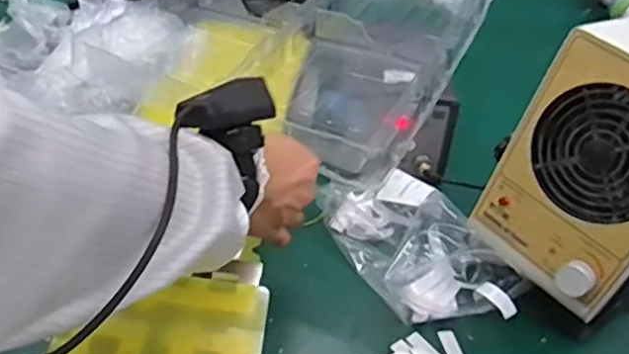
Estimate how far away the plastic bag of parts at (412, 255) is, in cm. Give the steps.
Edge pixels: (326, 187), (514, 315)
Actual size ≈ 23.0 cm
Size in the image = √((514 − 326)² + (315 − 187)²) = 227 px
Focal length ≈ 640 px
Distance = focal length × actual size ÷ size in the image = 640 × 23.0 ÷ 227 = 64.8 cm
